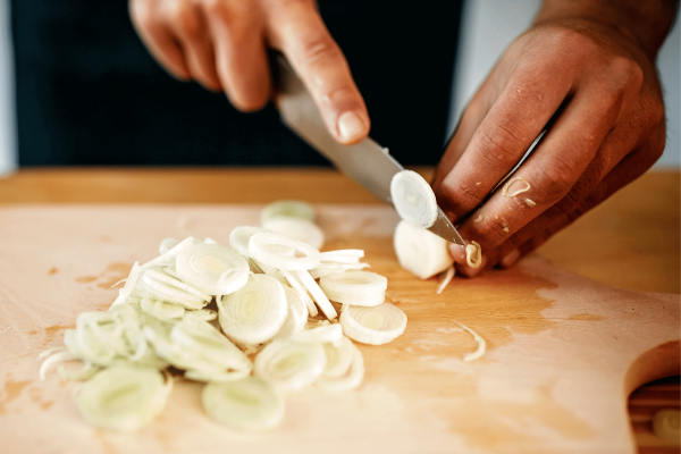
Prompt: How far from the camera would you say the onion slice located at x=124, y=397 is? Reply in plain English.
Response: It's 10.1 in away.

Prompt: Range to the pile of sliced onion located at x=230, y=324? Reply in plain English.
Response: Depth: 11.5 in.

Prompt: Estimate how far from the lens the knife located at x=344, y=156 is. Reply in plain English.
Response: The camera is 15.8 in from the knife located at x=344, y=156.

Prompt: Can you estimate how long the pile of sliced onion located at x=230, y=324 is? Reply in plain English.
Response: 5.8 in end to end.

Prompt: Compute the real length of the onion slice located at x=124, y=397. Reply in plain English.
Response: Roughly 1.4 in.

